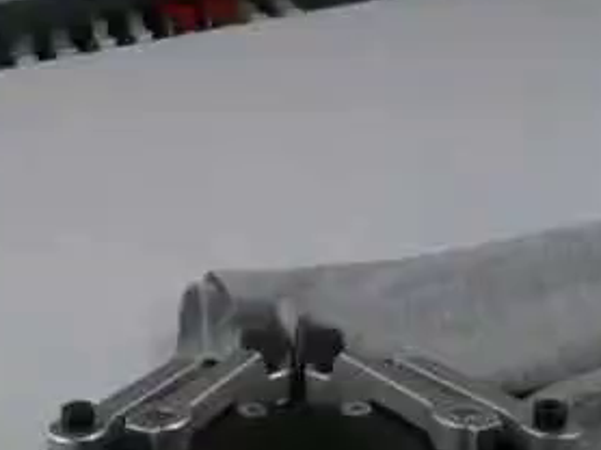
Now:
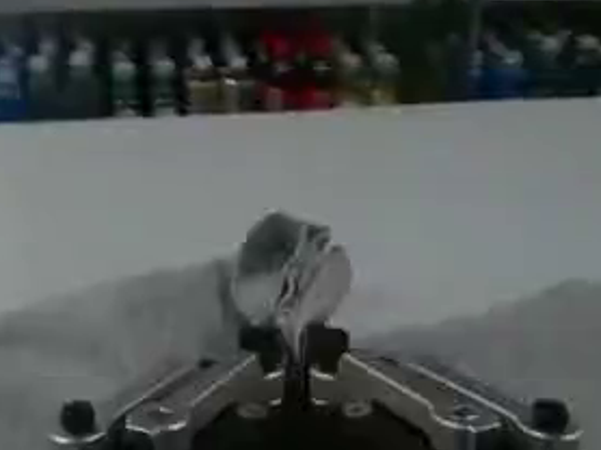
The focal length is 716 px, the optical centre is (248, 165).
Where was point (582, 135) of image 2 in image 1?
[480, 14]
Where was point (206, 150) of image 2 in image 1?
[84, 86]
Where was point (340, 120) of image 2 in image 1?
[229, 40]
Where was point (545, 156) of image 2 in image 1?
[443, 37]
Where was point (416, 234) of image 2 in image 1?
[311, 123]
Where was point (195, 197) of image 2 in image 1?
[71, 129]
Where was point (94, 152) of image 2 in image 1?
out of view
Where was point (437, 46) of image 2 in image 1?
out of view
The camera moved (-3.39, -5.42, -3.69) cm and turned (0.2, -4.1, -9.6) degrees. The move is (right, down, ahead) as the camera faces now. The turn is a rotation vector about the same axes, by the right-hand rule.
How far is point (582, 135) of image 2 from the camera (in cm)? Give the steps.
In image 1: (480, 14)
Lens distortion: small
Corrected for the turn = (480, 14) rotated by (-0.2, 4.1, 9.6) degrees = (560, 59)
Parallax in y = 59 − 135 = -76 px
Pixels from centre = 59 − 165 = -106 px
Depth = (focal length × move down − pixels from centre × move ahead) / parallax = (716 × (-5.42) − (-106) × (-3.69)) / (-76) = (-3880.72 − 391.14) / (-76) = -4271.86 / (-76) = 56.2 cm
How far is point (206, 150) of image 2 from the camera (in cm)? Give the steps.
In image 1: (84, 86)
Lens distortion: small
Corrected for the turn = (84, 86) rotated by (-0.2, 4.1, 9.6) degrees = (152, 68)
Parallax in y = 68 − 150 = -82 px
Pixels from centre = 68 − 165 = -97 px
Depth = (focal length × move down − pixels from centre × move ahead) / parallax = (716 × (-5.42) − (-97) × (-3.69)) / (-82) = (-3880.72 − 357.93) / (-82) = -4238.65 / (-82) = 51.7 cm
